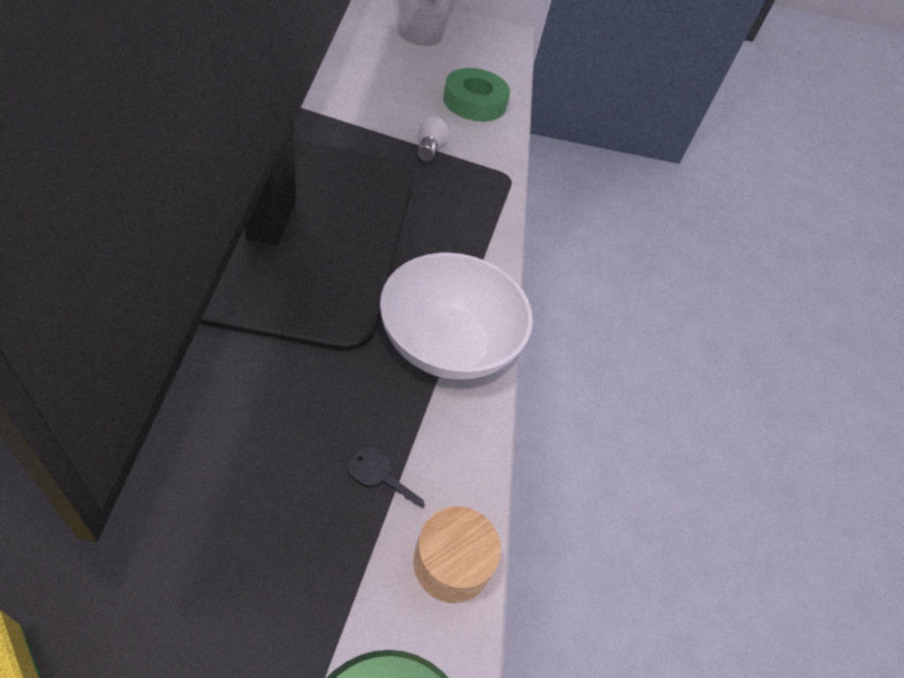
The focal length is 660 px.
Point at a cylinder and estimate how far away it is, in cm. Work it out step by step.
Position in the image: (456, 554)
Opposite edges: (441, 601), (472, 509)
Apparent size = √((472 − 441)² + (601 − 509)²) = 97 px
Actual size ≈ 5.4 cm
Depth = focal length × actual size ÷ apparent size = 660 × 5.4 ÷ 97 = 36.7 cm
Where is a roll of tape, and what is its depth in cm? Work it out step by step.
Position in the image: (478, 86)
Opposite edges: (444, 88), (508, 101)
Apparent size = √((508 − 444)² + (101 − 88)²) = 65 px
Actual size ≈ 6.7 cm
Depth = focal length × actual size ÷ apparent size = 660 × 6.7 ÷ 65 = 68.0 cm
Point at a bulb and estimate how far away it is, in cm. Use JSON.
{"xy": [432, 137], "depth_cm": 62.1}
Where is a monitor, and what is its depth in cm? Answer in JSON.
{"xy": [161, 217], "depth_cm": 27.1}
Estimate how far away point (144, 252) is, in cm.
26.1
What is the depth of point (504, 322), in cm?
50.7
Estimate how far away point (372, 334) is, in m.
0.490
